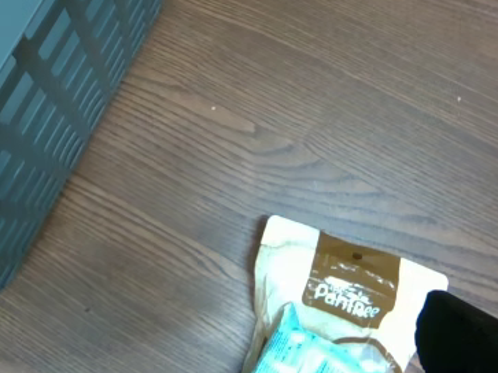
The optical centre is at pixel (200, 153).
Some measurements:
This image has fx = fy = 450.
Input: Work out the vector from the gripper's fingertips to the beige snack pouch, giving x, y, z in cm along the camera axes x right, y down, z forward.
Output: (11.7, 7.6, 25.9)
